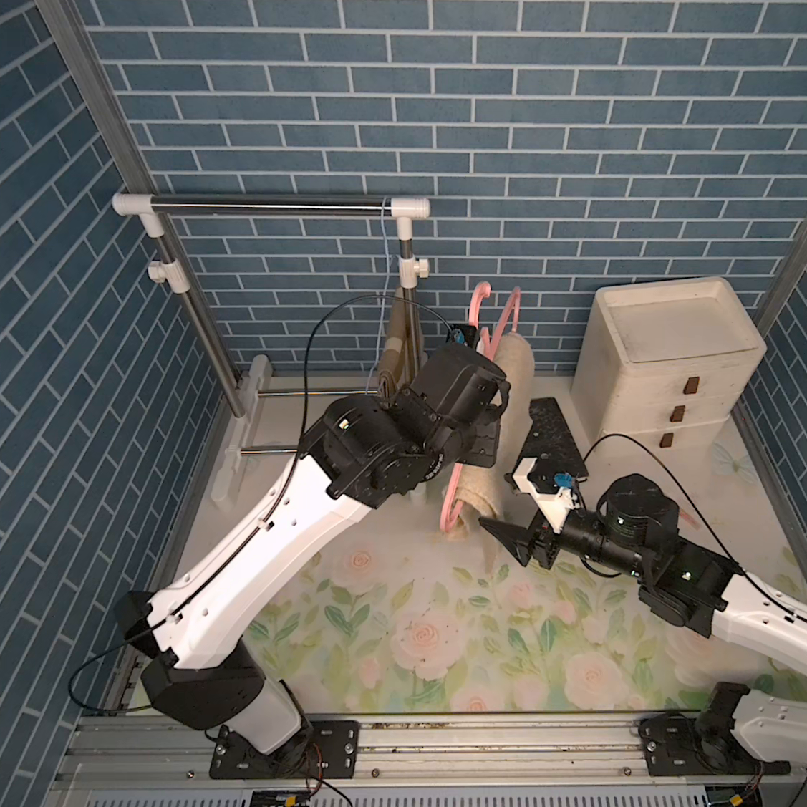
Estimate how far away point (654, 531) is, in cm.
53.2
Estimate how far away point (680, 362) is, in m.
0.914
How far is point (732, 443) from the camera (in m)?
1.119
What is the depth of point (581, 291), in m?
1.098
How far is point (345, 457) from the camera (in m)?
0.404
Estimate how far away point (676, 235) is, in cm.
100.2
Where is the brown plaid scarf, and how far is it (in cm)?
(407, 342), 93.9 cm
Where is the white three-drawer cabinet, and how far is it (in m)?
(661, 366), 0.909 m
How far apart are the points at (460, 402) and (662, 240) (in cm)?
75.1
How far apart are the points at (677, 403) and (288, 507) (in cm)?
79.7
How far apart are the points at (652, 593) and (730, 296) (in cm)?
68.7
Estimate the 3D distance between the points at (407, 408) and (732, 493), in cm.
83.7
